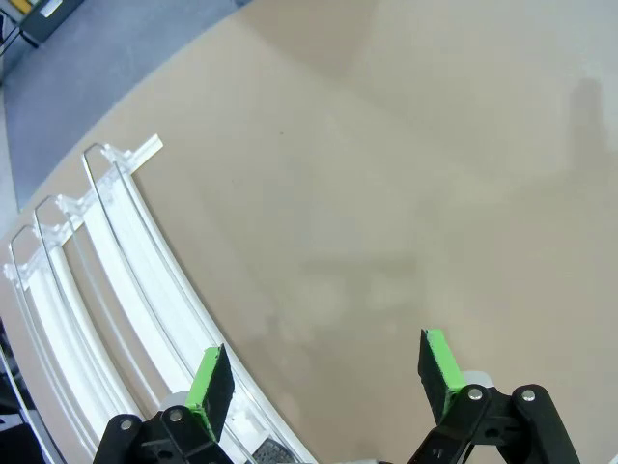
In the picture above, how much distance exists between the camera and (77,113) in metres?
1.163

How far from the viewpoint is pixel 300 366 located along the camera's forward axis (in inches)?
9.90

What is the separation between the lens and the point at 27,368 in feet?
0.953

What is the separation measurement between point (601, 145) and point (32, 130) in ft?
6.413

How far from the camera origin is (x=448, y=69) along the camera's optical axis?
265 millimetres

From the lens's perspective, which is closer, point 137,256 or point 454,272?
point 454,272

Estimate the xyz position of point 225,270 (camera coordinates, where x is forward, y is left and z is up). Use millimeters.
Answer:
(269, 71, -16)

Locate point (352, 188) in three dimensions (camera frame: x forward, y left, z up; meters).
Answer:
(0.263, -0.028, 0.048)

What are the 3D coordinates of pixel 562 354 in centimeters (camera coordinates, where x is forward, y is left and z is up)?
(22.3, -19.8, -8.3)

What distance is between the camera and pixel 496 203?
0.808 ft

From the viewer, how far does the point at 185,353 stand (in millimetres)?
259

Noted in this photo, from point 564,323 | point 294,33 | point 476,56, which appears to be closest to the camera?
point 564,323

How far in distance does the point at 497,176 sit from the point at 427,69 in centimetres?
11.2

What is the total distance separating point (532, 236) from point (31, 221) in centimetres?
50.3

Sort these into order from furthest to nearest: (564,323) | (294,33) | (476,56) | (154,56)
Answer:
(154,56), (294,33), (476,56), (564,323)

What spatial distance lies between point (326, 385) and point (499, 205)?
19.2cm

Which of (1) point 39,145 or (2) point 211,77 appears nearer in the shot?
(2) point 211,77

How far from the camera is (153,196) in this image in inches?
11.29

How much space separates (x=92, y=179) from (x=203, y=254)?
0.154 metres

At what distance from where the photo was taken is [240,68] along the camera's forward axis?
293mm

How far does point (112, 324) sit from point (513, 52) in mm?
453

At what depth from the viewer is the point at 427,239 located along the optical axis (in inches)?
9.87

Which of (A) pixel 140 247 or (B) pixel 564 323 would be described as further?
(A) pixel 140 247
